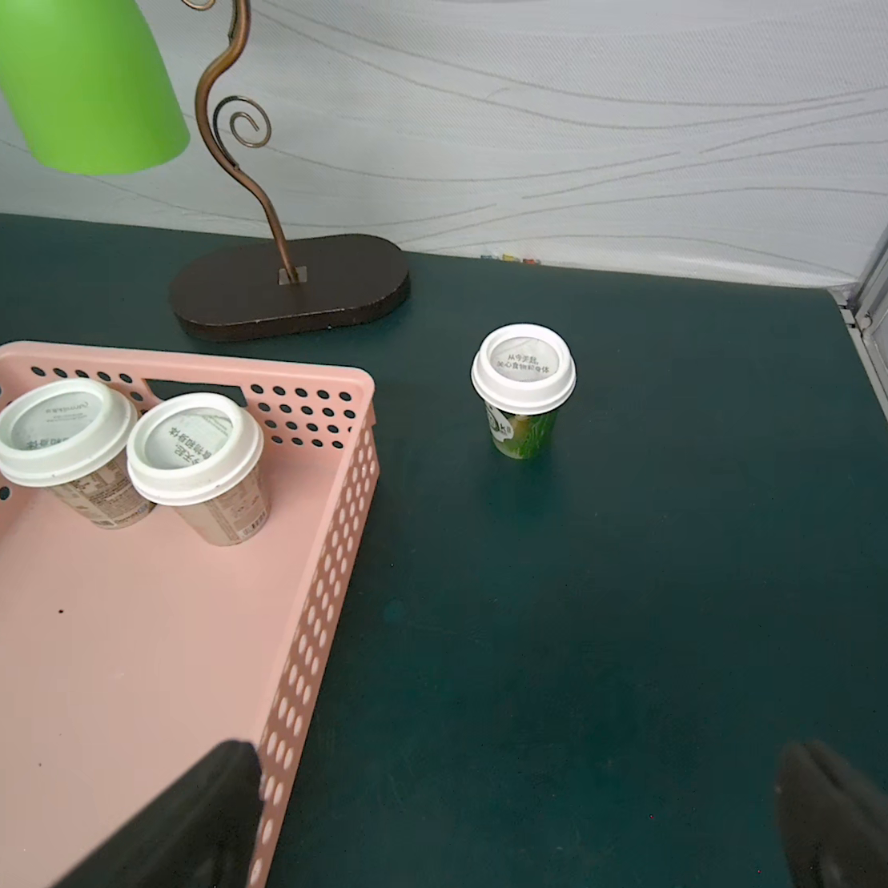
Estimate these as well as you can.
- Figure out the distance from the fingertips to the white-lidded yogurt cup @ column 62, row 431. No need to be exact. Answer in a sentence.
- I estimate 36 centimeters.
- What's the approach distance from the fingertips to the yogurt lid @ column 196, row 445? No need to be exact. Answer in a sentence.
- That'd be 24 centimeters.
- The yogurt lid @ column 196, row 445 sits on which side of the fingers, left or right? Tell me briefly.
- left
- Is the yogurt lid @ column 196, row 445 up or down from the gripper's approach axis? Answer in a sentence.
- Move the gripper down.
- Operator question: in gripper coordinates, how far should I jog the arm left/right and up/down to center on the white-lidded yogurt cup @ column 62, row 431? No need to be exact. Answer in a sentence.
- It's 27 centimeters left and 4 centimeters down.
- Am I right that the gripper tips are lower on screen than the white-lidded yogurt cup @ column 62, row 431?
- Yes.
